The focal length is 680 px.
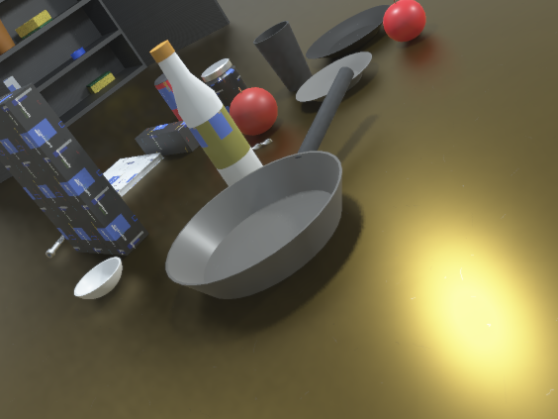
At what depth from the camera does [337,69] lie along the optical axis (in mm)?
1174

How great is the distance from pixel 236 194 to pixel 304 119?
0.255 metres

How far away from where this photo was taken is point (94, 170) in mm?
995

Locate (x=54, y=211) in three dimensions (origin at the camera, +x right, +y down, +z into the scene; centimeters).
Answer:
(-36.3, 0.3, 109.4)

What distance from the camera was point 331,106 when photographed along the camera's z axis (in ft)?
2.974

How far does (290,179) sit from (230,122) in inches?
6.01

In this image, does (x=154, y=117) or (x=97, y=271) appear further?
(x=154, y=117)

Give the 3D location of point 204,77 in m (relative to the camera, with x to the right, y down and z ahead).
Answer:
(-0.142, -0.250, 1.285)

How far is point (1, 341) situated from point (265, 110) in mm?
546

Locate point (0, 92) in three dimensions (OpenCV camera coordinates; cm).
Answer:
(-81.7, -34.2, 197.8)

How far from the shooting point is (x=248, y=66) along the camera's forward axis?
5.242 ft

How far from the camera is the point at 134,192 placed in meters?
1.275

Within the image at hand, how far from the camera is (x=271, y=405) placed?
22.34 inches

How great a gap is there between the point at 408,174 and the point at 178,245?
29.5 centimetres

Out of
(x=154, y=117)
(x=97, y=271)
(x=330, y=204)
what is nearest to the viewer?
(x=330, y=204)

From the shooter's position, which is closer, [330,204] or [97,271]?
[330,204]

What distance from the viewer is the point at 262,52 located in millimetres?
1218

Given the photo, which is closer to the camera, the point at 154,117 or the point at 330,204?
the point at 330,204

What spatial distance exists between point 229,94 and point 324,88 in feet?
0.713

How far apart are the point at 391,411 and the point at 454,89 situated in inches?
20.20

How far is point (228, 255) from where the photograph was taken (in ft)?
2.736

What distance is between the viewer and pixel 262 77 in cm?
144.9

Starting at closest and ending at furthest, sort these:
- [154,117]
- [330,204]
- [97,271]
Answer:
[330,204], [97,271], [154,117]
